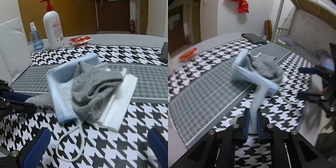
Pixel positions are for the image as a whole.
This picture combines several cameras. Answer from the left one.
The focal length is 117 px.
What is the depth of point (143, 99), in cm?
17.5
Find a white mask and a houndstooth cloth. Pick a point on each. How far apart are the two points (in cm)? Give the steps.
White mask: pixel (121, 102), depth: about 16.7 cm
Houndstooth cloth: pixel (143, 120), depth: about 14.6 cm
Offset across the image: about 3.6 cm
Depth offset = 16.7 - 14.6 = 2.1 cm
Straight-line distance = sqrt(offset across the image^2 + depth offset^2) = sqrt(3.6^2 + 2.1^2) = 4.2 cm
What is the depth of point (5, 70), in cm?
21.7
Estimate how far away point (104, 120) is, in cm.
14.7
